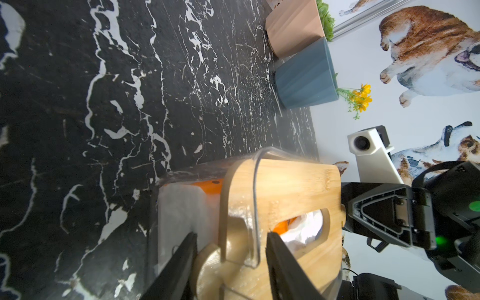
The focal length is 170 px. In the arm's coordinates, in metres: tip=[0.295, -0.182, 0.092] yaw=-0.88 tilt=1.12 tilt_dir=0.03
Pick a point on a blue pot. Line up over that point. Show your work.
Blue pot: pixel (305, 81)
Spot straight below the gripper: (235, 241)
Gap right in the image: about 0.254 m
Gap up in the image: about 0.260 m
Image right, in the arm's axes = (cos(yaw), sin(yaw)) = (cos(-0.88), sin(-0.88)) = (0.637, -0.771)
Image up, in the arm's axes = (-sin(yaw), cos(yaw)) = (0.771, 0.637)
Move = gap right * image right + gap up * image up = 0.254 * (0.637, -0.771) + 0.260 * (0.771, 0.637) = (0.362, -0.030) m
Target = tip + move = (0.295, -0.182) + (0.362, -0.030) = (0.657, -0.212) m
Distance to move = sqrt(0.362^2 + (-0.030)^2) = 0.363 m
Already lined up (within 0.02 m)? 0.363 >= 0.02, so no
